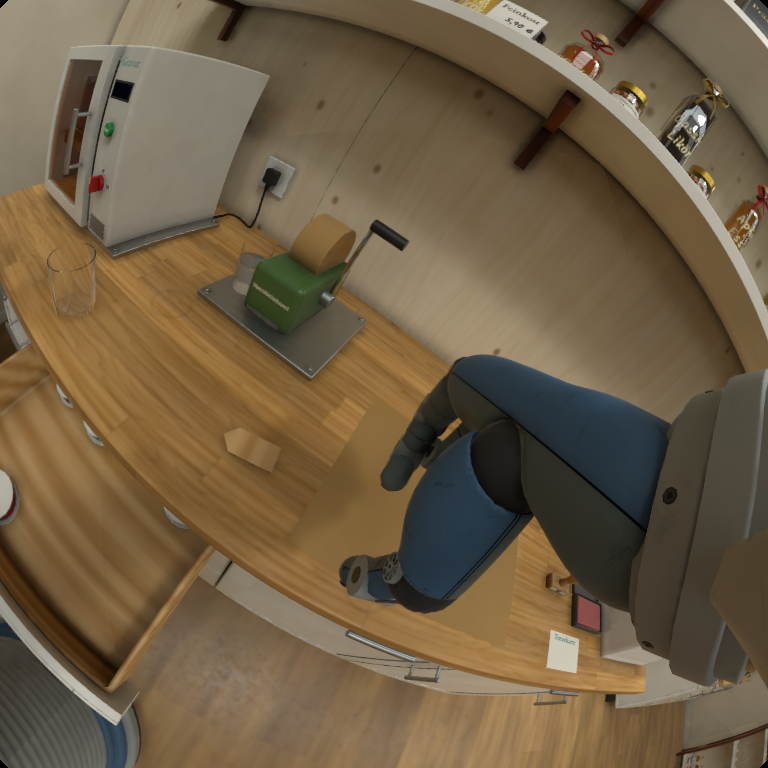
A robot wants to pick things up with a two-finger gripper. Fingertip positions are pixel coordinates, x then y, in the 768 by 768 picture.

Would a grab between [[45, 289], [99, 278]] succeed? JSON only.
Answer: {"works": true}

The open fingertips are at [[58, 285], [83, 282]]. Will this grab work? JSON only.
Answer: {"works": false, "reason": "too_narrow"}

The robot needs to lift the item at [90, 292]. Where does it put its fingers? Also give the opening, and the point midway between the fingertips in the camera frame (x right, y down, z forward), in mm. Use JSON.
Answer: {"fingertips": [[46, 292], [98, 281]], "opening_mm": 83, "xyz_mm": [-426, -133, 283]}

